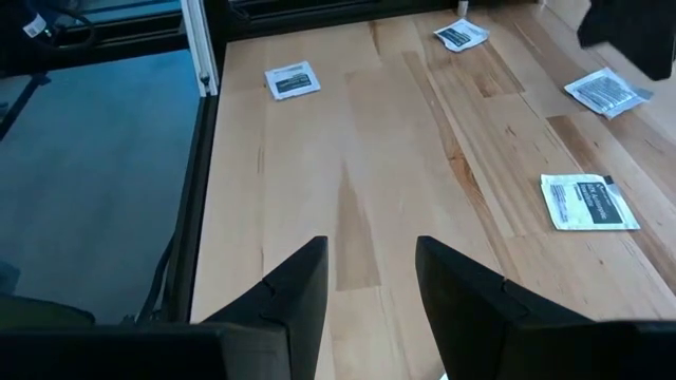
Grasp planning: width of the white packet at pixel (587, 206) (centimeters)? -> 5.6 cm
